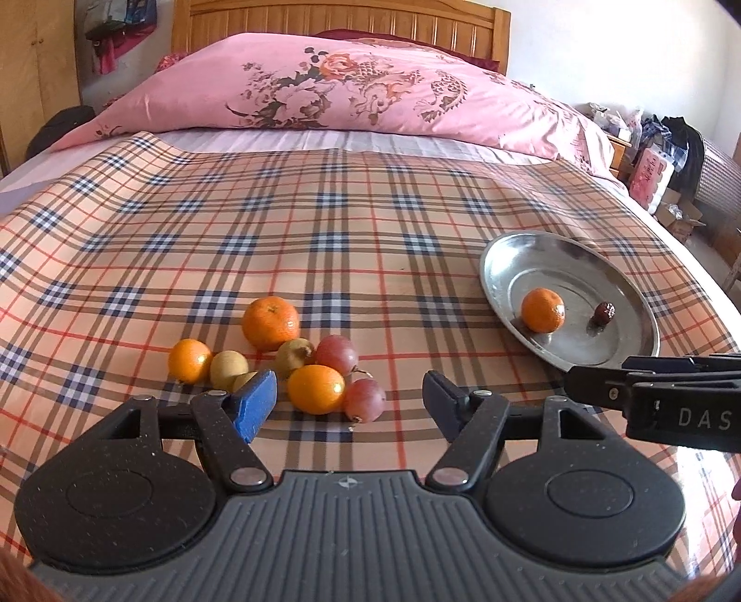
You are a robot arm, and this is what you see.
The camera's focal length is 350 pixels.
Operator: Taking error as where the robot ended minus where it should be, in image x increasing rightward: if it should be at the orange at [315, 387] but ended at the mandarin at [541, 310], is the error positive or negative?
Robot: Positive
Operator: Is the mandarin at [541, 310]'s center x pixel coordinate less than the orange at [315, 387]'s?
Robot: No
